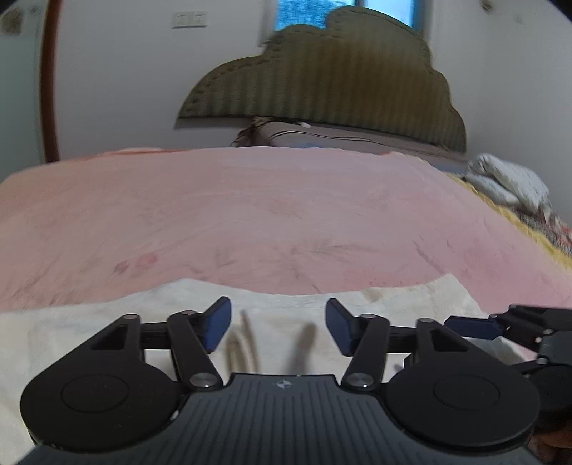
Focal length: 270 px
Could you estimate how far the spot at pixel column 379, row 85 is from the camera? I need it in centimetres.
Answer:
131.9
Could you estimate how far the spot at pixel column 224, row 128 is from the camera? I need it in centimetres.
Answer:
126.6
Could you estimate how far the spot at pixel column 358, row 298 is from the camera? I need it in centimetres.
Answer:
23.4
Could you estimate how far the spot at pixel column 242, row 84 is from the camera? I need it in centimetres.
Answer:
113.9
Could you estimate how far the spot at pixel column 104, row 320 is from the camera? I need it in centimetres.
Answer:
16.5
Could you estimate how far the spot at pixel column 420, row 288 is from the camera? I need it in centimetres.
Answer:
23.8
